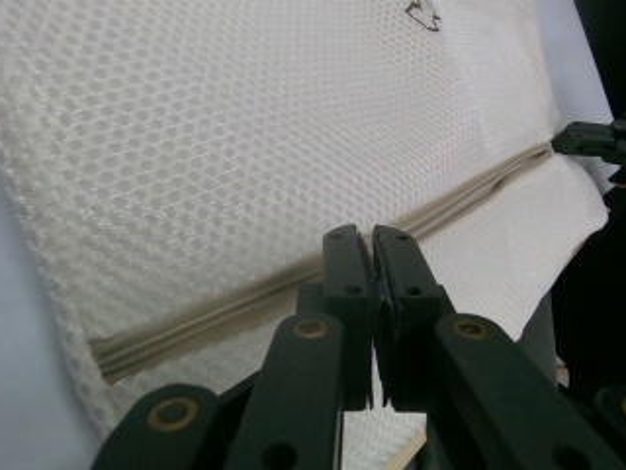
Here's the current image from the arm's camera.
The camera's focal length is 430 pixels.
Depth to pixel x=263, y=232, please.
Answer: around 15.0 centimetres
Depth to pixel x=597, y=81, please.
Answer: around 50.4 centimetres
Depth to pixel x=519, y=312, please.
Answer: around 24.7 centimetres
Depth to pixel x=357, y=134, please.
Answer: around 19.4 centimetres
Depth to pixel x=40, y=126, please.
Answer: around 11.2 centimetres
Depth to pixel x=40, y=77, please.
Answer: around 11.5 centimetres
